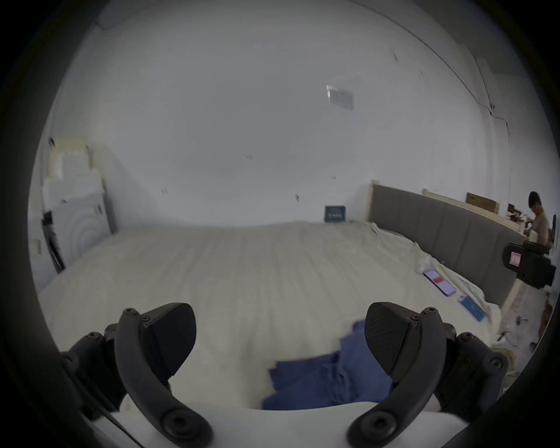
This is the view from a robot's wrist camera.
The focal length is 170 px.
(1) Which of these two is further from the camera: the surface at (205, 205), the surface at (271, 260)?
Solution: the surface at (205, 205)
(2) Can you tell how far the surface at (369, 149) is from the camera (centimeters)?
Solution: about 112.1 cm
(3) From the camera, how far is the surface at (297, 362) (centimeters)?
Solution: about 27.4 cm
